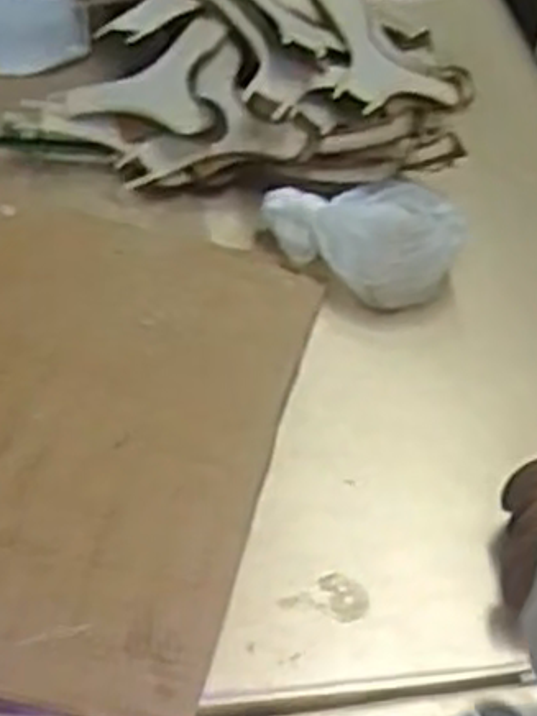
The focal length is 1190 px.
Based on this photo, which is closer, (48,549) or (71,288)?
(48,549)

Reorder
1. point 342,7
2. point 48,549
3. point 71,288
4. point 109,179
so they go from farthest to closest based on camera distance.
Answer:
1. point 342,7
2. point 109,179
3. point 71,288
4. point 48,549

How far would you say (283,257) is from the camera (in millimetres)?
639

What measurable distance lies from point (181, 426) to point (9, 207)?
0.581 feet

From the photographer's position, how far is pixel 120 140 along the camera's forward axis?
0.673 m

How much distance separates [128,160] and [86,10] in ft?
0.435

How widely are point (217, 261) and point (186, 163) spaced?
0.069 metres

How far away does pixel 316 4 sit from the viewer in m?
0.740

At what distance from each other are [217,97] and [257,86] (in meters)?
0.023

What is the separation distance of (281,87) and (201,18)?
0.247 feet

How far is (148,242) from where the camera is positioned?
25.38 inches

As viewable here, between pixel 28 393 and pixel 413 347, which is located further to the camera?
pixel 413 347

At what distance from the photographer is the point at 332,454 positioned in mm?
553

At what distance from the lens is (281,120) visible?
0.664 meters

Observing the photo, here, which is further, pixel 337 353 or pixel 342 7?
pixel 342 7

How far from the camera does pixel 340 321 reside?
611mm

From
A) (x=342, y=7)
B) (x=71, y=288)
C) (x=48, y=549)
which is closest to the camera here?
(x=48, y=549)

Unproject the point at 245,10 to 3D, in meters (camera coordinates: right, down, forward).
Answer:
(-0.013, -0.207, 0.721)

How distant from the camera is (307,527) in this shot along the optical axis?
530 mm

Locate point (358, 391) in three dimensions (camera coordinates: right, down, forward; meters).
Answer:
(0.044, 0.016, 0.582)

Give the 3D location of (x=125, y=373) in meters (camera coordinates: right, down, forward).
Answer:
(-0.066, 0.007, 0.566)

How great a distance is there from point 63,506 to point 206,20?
0.327 m

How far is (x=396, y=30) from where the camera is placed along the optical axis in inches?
30.76
